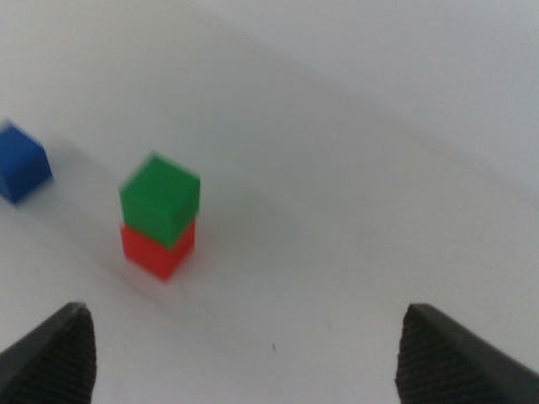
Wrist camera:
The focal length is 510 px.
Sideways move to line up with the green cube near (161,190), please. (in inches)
Roughly 2.2 in left for the green cube near (161,190).

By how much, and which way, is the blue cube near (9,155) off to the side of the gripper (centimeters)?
20.6 cm left to line up with the blue cube near (9,155).

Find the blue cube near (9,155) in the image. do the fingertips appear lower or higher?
In the image, the fingertips appear lower than the blue cube near (9,155).

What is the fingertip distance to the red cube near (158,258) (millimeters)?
About 337 mm from the red cube near (158,258).

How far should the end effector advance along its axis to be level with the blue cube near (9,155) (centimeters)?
Approx. 36.1 cm.

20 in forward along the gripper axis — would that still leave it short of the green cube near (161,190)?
no

